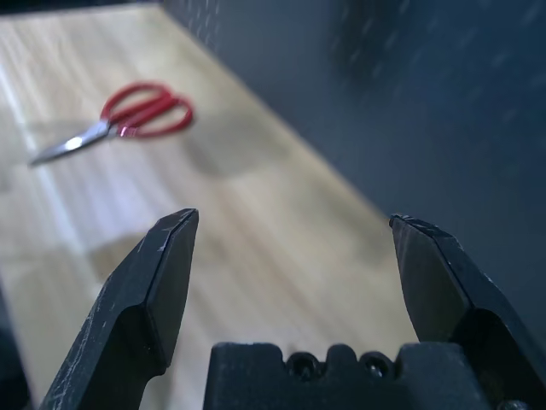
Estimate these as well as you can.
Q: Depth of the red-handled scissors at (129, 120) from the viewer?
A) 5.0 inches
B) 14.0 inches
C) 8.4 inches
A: B)
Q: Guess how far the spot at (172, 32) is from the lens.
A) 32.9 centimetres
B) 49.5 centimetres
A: B)
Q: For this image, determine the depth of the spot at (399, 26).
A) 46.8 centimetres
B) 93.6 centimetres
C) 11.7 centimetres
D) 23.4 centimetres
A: D)
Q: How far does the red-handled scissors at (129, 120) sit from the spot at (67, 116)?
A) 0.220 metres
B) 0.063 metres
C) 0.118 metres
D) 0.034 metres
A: B)
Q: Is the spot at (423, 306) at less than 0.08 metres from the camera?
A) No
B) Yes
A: A)
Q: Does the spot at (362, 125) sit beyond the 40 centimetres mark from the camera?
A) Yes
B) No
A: B)
